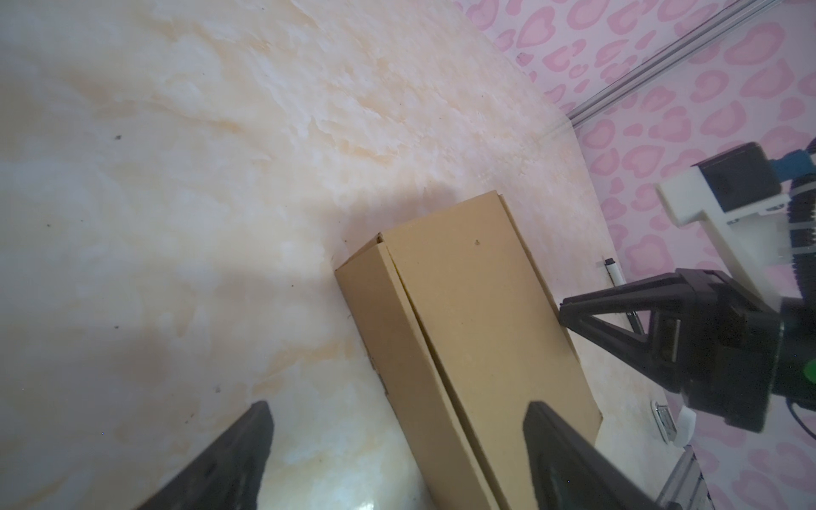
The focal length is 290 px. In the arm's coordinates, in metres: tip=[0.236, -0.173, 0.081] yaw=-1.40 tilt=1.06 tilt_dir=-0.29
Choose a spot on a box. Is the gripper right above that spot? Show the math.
Box: pixel (466, 341)
Spot straight below the gripper: (303, 412)
Gap right in the image ≈ 0.070 m
Gap up in the image ≈ 0.034 m
Image right, in the arm's axes = (cos(yaw), sin(yaw)) = (cos(-1.40), sin(-1.40)) = (0.170, -0.985)
Image up, in the arm's axes = (-sin(yaw), cos(yaw)) = (0.985, 0.170)
Move = gap right * image right + gap up * image up = 0.070 * (0.170, -0.985) + 0.034 * (0.985, 0.170) = (0.045, -0.063) m
Goal = tip + move = (0.236, -0.173) + (0.045, -0.063) = (0.281, -0.236) m
Distance to move = sqrt(0.045^2 + (-0.063)^2) = 0.077 m
Lined up (within 0.02 m)? 0.077 >= 0.02, so no
